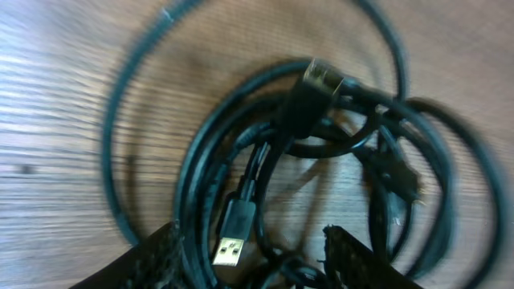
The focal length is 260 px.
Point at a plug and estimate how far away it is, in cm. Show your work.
Location: (238, 220)
Endpoints: (226, 265), (243, 200)
Span in pixels = √((243 − 226)² + (265 − 200)²) = 67 px
Physical span ≈ 3.1 cm
Depth = focal length × physical span ÷ span in pixels = 260 × 3.1 ÷ 67 = 12.0 cm
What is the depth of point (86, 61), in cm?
9.7
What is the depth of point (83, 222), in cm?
10.7
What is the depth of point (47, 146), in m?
0.097
